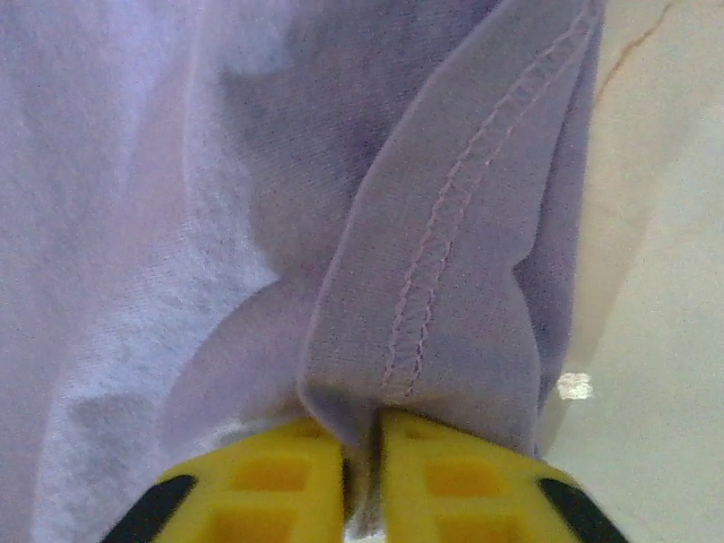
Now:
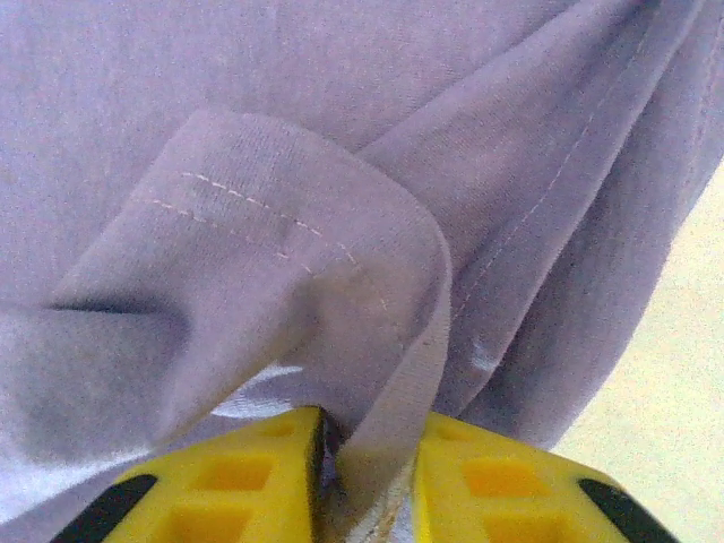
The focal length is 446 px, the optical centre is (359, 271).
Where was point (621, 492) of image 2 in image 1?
on the gripper
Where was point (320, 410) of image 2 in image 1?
moved
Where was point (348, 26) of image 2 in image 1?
out of view
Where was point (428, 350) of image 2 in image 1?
moved
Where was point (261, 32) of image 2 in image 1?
out of view
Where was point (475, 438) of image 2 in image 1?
on the gripper
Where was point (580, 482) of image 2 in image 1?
on the gripper
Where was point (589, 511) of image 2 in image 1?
on the gripper
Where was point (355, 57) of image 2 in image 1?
out of view
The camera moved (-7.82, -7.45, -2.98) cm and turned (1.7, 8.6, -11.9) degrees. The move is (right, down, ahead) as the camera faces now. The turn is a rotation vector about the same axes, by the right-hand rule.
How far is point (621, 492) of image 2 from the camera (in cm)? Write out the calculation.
Match in image 1: it moves with the camera, so can't triangulate
Depth ~ 6.2 cm
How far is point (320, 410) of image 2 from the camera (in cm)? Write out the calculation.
Match in image 1: it moved, so can't triangulate
Depth ~ 9.1 cm
